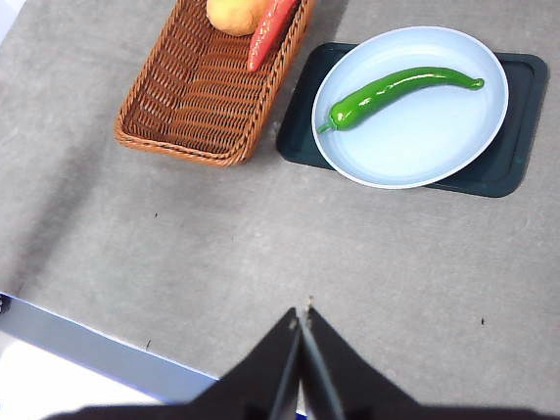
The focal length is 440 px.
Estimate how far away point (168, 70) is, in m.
0.56
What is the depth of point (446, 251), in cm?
42.2
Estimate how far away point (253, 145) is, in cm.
48.0
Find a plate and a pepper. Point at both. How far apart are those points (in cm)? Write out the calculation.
Plate: pixel (441, 147), depth ≈ 45.2 cm
Pepper: pixel (396, 93), depth ≈ 47.2 cm
Gap across the image ≈ 7.4 cm
Depth gap = 47.2 − 45.2 = 2.0 cm
Total distance = √(gap across the image² + depth gap²) = √(7.4² + 2.0²) = 7.7 cm
